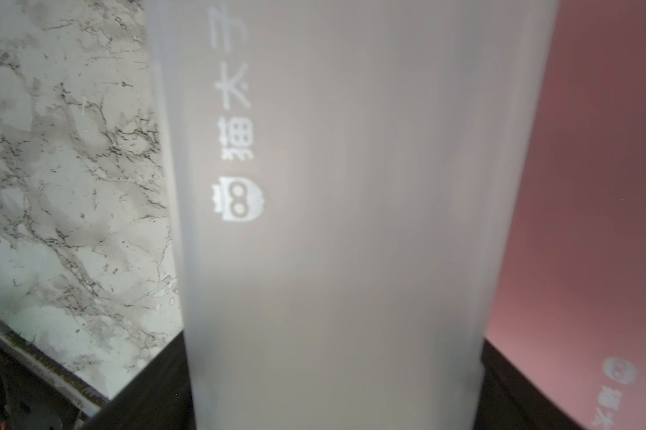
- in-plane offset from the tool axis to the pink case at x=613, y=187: 13.8 centimeters to the right, 2.4 centimeters up.
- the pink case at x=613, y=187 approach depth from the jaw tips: 5.6 centimeters.
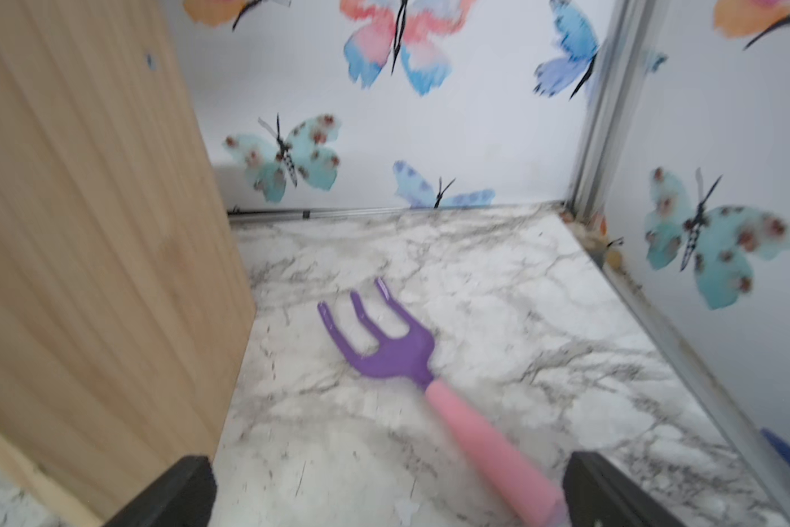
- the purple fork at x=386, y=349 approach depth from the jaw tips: 18.7 centimeters.
